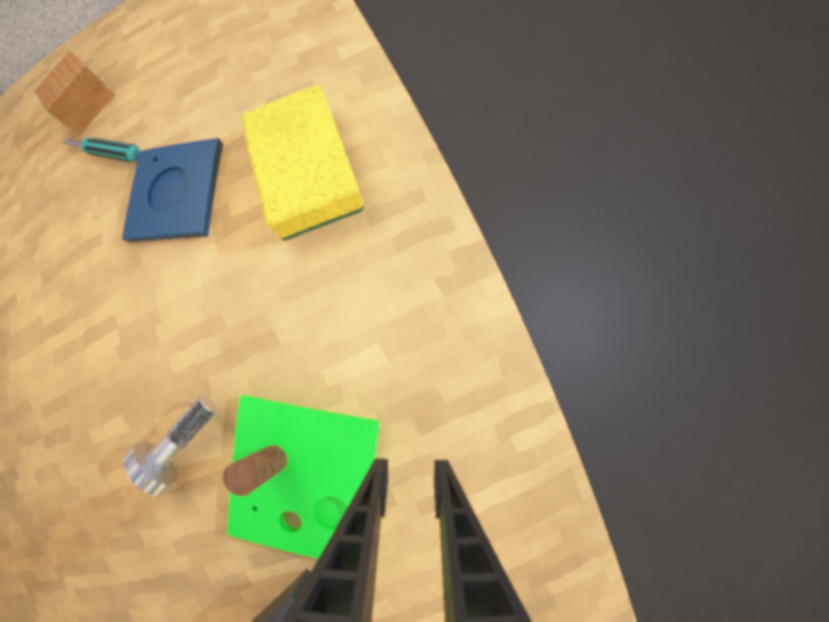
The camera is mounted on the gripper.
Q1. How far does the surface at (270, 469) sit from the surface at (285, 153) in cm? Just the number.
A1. 19

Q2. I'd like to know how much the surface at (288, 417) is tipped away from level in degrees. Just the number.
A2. 0

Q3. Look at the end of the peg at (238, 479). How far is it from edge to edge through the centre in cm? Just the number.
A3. 2

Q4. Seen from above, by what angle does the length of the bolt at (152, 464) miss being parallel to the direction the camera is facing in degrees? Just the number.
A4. 46

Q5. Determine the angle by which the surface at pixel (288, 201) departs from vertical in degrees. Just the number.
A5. 90

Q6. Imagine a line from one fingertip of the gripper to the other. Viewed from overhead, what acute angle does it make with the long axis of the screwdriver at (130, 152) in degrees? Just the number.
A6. 17

